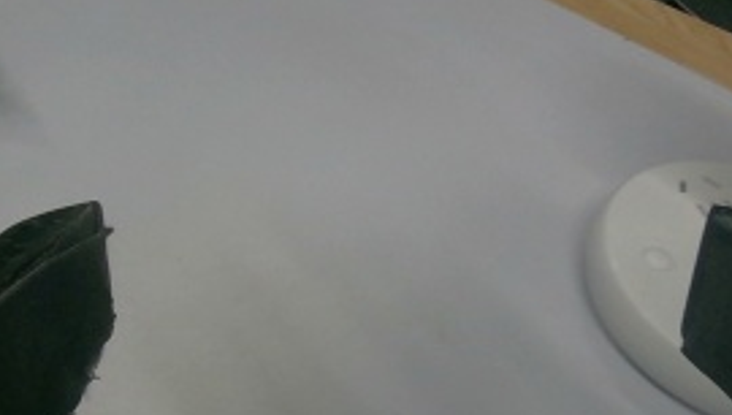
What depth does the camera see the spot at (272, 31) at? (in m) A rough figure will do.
0.38 m
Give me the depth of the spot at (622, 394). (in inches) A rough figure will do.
9 in
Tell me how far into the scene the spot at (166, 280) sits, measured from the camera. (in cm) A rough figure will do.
26 cm
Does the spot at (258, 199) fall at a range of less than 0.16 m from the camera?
No
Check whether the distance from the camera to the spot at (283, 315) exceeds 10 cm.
Yes
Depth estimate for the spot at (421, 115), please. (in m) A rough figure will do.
0.33 m
